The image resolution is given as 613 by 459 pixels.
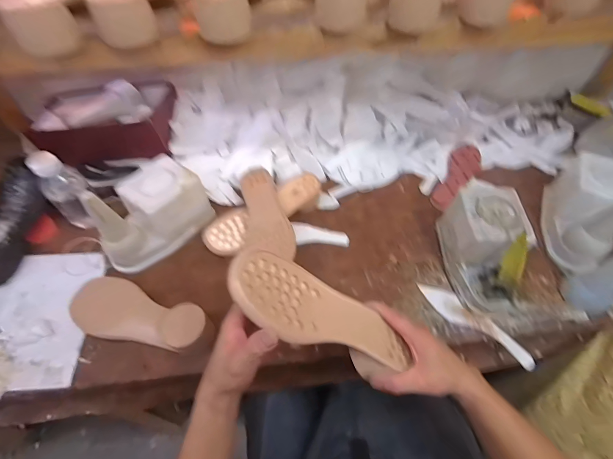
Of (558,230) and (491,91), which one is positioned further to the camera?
(491,91)

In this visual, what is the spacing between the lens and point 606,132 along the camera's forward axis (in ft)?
2.352

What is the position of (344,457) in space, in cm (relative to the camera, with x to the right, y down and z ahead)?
(6.1, 36.6, 52.7)

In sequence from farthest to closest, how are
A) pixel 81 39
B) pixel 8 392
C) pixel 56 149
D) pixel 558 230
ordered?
pixel 56 149 → pixel 558 230 → pixel 8 392 → pixel 81 39

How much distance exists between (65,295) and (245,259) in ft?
1.425

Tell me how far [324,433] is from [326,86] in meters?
0.701

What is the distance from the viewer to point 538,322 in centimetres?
54.9

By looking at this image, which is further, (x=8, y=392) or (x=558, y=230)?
(x=558, y=230)

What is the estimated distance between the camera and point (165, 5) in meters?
0.444

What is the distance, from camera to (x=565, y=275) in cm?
59.7

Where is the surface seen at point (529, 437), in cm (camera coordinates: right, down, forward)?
(25.0, 23.4, 36.8)

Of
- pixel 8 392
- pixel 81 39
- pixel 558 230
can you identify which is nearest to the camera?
pixel 81 39

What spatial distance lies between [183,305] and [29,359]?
25.4 centimetres

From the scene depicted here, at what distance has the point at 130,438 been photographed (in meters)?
1.123

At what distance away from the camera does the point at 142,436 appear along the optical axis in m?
1.135

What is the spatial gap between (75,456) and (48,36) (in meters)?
1.224

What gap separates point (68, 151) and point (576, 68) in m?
1.187

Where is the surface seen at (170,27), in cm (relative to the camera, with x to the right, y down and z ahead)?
(-19.1, -28.4, 46.1)

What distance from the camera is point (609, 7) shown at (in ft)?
1.603

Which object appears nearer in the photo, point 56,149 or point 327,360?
point 327,360

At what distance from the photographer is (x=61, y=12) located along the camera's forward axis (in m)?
0.390

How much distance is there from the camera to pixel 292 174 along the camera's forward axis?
0.736 meters

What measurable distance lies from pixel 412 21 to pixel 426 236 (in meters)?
0.370
